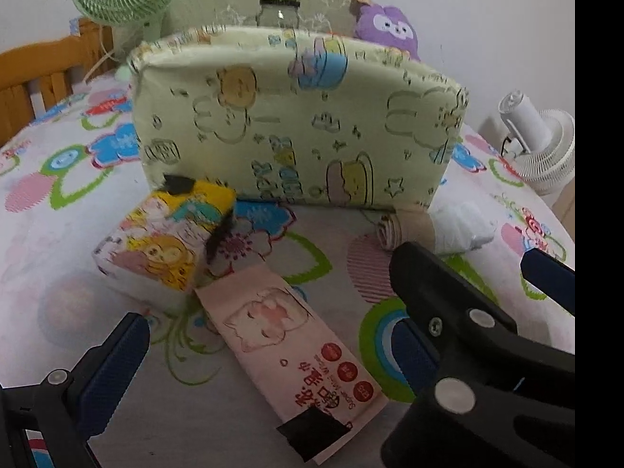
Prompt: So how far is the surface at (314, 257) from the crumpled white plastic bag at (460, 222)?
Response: 10.7 cm

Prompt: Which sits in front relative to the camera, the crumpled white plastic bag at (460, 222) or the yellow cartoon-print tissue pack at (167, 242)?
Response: The yellow cartoon-print tissue pack

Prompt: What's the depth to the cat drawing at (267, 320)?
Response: 12.0 cm

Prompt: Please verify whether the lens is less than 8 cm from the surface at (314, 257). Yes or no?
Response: No

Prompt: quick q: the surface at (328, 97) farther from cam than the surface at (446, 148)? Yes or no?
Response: No

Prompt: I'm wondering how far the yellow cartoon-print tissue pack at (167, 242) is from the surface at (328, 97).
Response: 10.6 cm

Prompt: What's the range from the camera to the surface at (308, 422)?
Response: 8.9 cm

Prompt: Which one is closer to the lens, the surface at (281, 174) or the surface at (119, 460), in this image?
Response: The surface at (119, 460)

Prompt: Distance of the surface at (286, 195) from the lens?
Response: 18.1 cm

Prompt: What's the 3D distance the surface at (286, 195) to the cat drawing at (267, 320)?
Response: 8.6 cm

